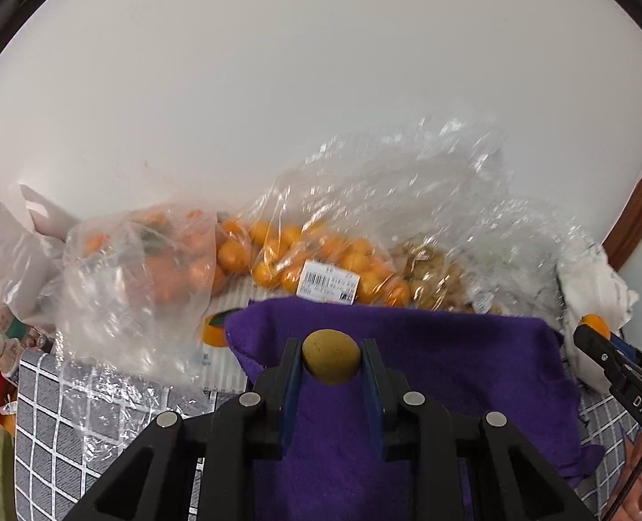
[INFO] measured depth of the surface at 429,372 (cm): 23.3
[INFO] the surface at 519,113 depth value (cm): 24.0
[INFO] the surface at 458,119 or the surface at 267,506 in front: surface at 267,506
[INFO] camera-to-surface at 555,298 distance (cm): 31.1
